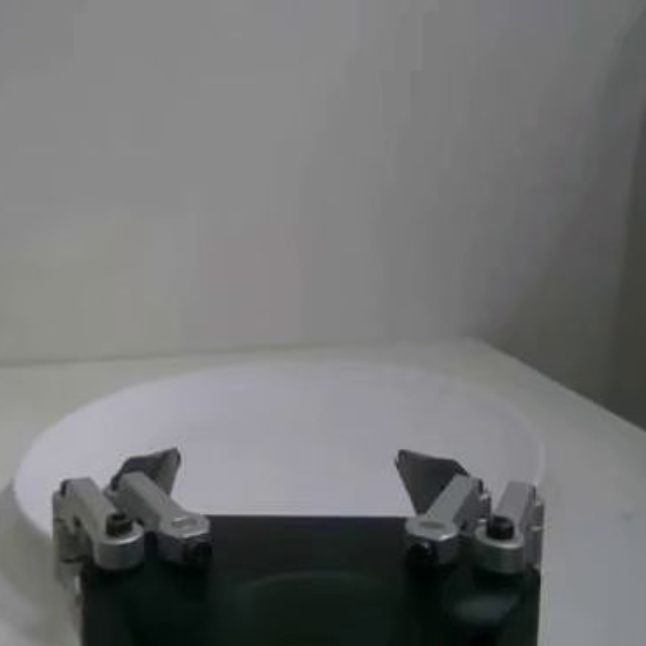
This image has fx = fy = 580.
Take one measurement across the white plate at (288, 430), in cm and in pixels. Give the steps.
True span ~ 31.4 cm
Edges: (26, 455), (531, 428)
Span in pixels = sqrt((531 - 26)**2 + (455 - 428)**2) = 506 px
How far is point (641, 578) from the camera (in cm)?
26.3
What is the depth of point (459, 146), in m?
0.712
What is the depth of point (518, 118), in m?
0.715
